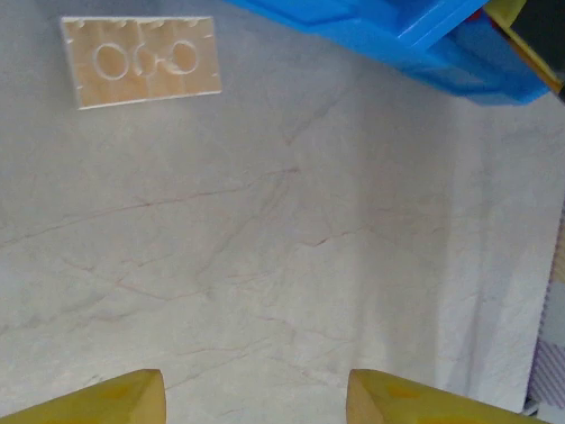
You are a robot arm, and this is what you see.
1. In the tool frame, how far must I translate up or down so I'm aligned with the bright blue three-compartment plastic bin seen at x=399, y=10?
up by 7.3 cm
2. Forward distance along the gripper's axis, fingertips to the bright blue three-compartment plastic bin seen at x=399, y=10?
16.8 cm
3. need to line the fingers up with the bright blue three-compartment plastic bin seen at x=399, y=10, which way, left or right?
right
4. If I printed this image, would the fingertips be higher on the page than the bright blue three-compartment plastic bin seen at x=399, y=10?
no
